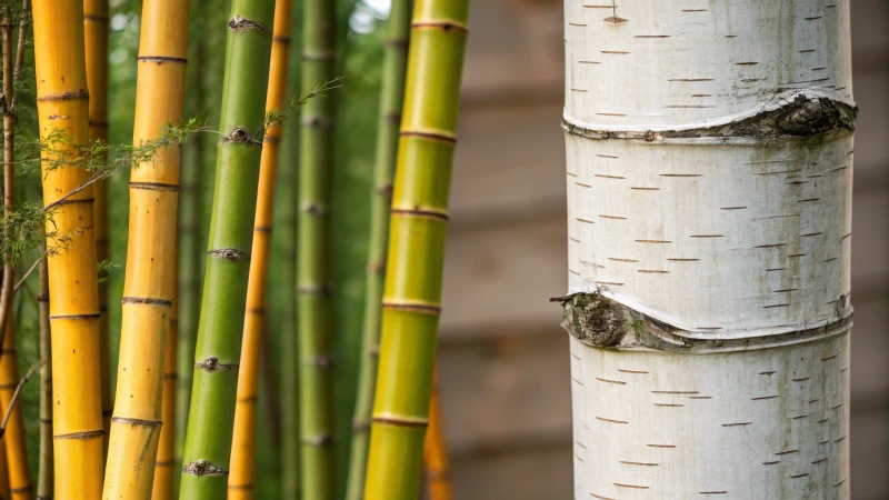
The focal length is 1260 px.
the knot on birch trunk at pixel (x=815, y=116) depth (mm) = 887
the small leafy branch at pixel (x=297, y=105) distance from viewpoint (mm) = 1047
the knot on birch trunk at pixel (x=815, y=116) longest dimension (mm) = 56
the small leafy branch at pixel (x=297, y=105) end-to-end length (mm) = 78
